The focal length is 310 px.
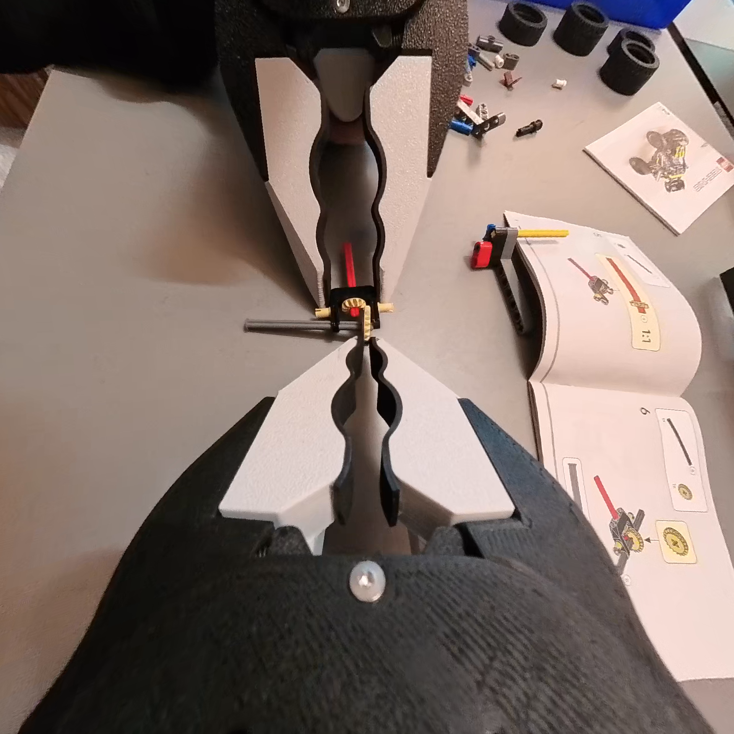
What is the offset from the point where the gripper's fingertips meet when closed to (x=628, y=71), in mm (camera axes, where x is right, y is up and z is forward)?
(245, 262, 136)

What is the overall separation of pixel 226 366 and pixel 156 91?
7.62 inches

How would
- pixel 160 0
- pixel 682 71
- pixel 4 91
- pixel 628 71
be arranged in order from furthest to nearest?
pixel 4 91, pixel 682 71, pixel 628 71, pixel 160 0

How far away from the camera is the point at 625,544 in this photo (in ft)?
0.507

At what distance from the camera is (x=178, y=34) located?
18.1cm

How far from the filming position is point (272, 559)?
0.052 m

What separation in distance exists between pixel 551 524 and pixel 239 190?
0.215 meters

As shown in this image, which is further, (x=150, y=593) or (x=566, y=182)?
(x=566, y=182)

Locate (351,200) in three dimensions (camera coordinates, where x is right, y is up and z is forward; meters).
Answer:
(-0.010, 0.107, 0.198)

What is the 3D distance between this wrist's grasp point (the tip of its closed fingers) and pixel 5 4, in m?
0.262

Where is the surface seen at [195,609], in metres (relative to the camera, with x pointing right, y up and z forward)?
(-0.026, -0.036, 0.046)

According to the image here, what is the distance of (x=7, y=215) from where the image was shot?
6.01 inches

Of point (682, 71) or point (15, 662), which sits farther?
point (682, 71)

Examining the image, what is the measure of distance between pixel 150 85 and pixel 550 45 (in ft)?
1.217

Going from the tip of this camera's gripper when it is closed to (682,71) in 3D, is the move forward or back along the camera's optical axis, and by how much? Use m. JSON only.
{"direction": "forward", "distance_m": 0.191}

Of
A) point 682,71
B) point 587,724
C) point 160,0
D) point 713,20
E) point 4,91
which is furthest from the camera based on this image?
point 4,91

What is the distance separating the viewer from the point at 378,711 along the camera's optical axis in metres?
0.038

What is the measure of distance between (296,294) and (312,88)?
0.283 ft

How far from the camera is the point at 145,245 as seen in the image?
161 millimetres

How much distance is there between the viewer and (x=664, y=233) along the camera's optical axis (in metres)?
0.245

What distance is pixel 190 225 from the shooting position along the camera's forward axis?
170mm

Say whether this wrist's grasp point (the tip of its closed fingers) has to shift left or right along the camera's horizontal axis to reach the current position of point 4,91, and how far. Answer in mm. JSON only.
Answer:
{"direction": "left", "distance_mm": 668}

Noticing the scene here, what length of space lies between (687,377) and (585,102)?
0.894 ft

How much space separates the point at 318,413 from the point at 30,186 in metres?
0.206

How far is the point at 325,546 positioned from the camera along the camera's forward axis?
0.433 ft

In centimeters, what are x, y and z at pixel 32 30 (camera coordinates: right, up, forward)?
(-18.8, 18.9, 17.3)

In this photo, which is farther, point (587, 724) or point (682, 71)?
point (682, 71)
